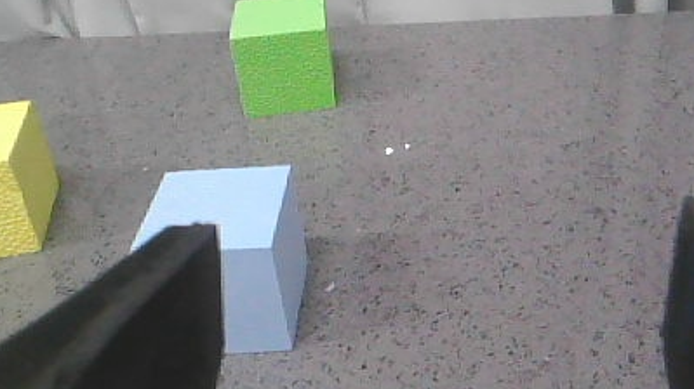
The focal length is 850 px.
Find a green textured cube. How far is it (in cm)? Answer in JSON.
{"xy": [277, 32], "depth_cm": 54.2}
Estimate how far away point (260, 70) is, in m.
0.55
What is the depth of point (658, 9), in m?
0.69
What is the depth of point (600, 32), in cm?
65.0
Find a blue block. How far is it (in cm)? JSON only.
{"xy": [251, 205], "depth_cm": 38.2}
